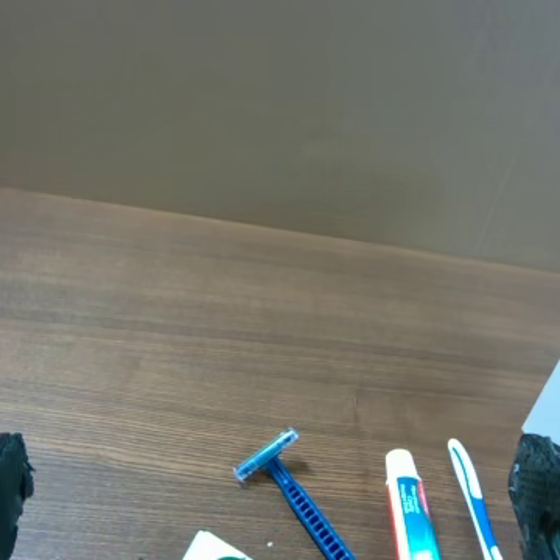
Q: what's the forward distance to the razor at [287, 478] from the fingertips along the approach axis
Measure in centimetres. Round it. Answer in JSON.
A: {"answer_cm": 14}
